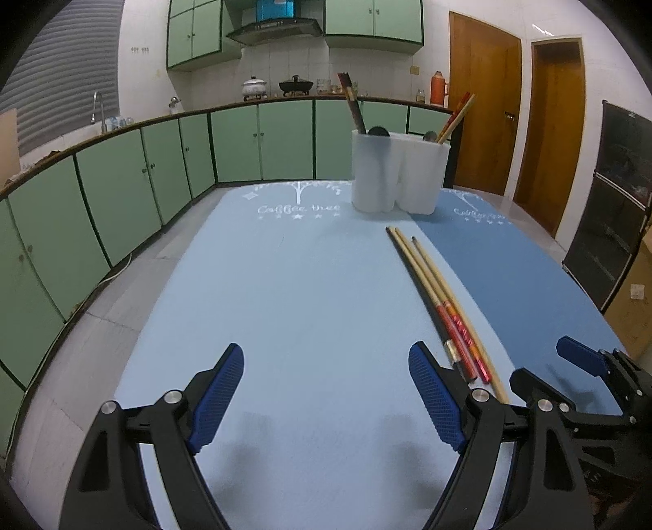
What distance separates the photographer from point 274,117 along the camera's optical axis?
1695 mm

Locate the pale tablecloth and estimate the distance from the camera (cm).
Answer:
(285,285), 24.1 cm

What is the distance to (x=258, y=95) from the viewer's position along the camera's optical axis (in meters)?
1.755

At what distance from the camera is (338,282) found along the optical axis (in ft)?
0.810

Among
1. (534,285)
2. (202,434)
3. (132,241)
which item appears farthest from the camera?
(132,241)

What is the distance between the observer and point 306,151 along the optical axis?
186.6cm

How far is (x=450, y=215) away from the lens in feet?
1.278

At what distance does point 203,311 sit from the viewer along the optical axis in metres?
0.211

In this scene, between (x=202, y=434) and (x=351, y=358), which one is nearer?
(x=202, y=434)

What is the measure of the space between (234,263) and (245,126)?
6.634 ft

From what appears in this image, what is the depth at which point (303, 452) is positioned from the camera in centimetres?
12.2

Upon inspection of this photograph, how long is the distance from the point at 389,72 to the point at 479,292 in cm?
249.6

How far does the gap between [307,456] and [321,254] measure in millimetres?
212

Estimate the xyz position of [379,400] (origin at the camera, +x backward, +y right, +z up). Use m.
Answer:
(-0.150, 0.036, -0.082)

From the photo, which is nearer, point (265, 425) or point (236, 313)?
point (265, 425)

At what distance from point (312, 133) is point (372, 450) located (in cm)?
206.6

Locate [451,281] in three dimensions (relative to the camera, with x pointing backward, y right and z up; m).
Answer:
(-0.249, 0.137, -0.005)

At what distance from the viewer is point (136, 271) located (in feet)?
3.624
